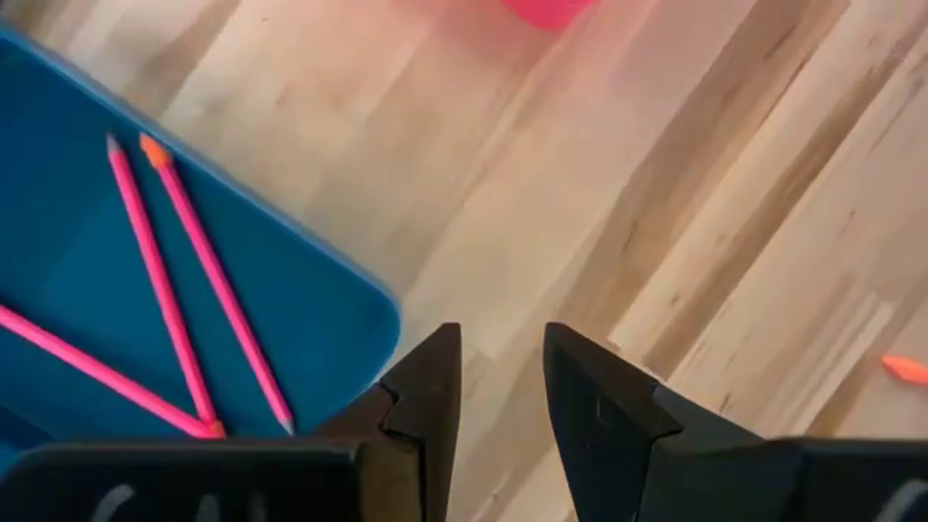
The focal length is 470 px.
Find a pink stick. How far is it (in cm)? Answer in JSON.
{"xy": [171, 316], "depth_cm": 24.9}
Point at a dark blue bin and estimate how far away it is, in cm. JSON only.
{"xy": [324, 313], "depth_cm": 25.7}
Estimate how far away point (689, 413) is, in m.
0.066
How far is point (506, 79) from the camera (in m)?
0.255
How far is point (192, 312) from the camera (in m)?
0.253
